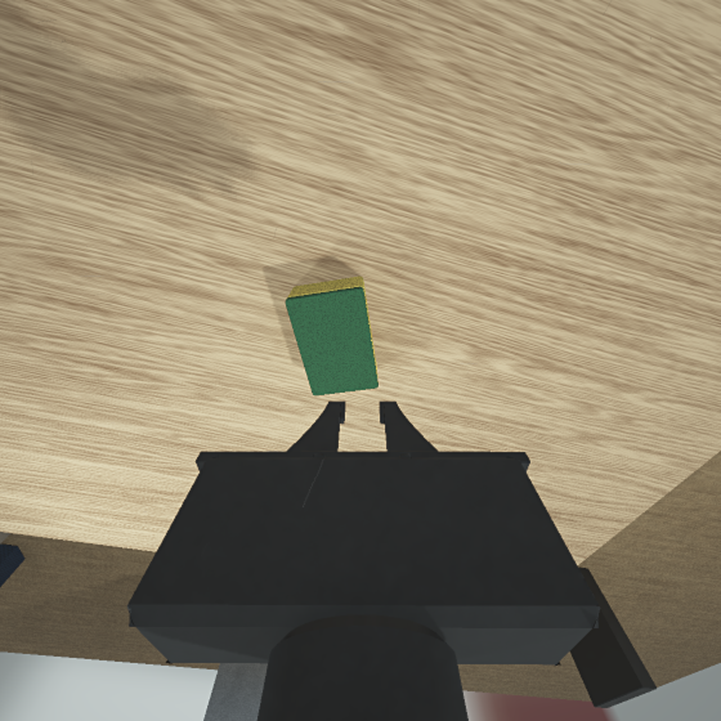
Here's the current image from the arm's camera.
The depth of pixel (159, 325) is 34 cm.
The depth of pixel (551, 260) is 30 cm.
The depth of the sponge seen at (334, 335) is 30 cm.
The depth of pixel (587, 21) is 22 cm.
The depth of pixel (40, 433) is 43 cm.
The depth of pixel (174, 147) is 26 cm.
